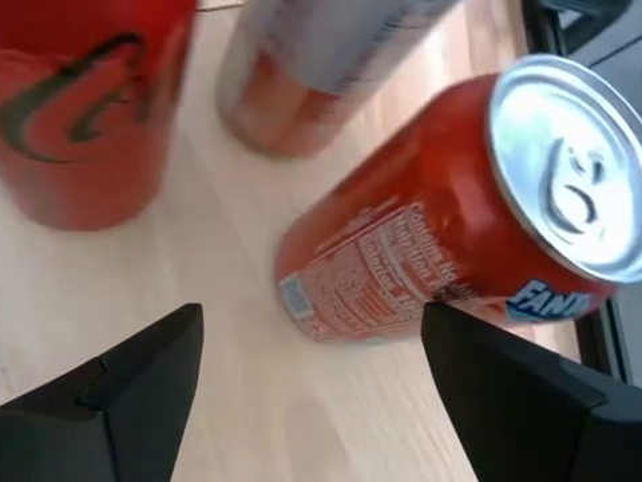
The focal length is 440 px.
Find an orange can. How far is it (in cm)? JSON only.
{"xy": [317, 48], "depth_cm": 14.0}
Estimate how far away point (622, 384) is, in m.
0.064
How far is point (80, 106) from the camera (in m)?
0.090
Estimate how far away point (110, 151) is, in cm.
11.3
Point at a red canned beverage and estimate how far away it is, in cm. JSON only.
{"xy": [502, 214], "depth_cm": 9.2}
